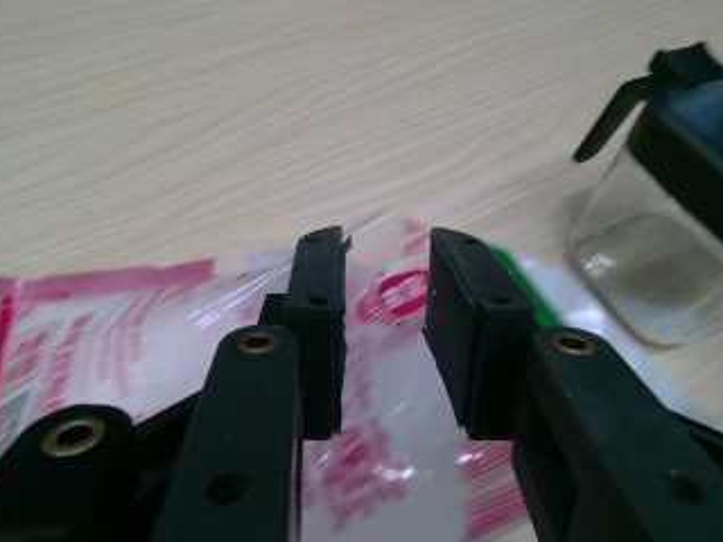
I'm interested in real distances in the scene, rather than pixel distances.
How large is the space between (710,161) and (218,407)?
6.90 inches

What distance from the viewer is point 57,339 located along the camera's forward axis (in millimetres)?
170

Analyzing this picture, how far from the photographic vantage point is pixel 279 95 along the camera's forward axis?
31.4cm

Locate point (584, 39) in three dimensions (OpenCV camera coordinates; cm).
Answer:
(16.9, -17.6, 37.3)

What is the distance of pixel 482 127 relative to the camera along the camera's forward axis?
304 millimetres

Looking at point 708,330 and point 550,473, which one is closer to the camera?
point 550,473

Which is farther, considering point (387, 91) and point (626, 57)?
point (626, 57)

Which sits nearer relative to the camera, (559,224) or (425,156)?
(559,224)

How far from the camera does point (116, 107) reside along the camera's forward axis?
299 millimetres

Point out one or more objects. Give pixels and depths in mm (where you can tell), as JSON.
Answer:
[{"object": "plastic packet", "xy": [102, 351]}, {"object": "glass jar", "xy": [665, 265]}, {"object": "table", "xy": [159, 114], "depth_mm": 297}]

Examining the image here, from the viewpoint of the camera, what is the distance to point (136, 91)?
31.0 centimetres

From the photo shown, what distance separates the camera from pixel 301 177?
0.887 feet

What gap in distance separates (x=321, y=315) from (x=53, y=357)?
0.131m

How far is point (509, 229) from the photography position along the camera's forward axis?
255 mm

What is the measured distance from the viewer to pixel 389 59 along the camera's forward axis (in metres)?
0.345

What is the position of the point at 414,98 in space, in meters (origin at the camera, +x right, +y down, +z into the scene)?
(0.034, -0.112, 0.318)

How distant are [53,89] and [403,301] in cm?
28.4
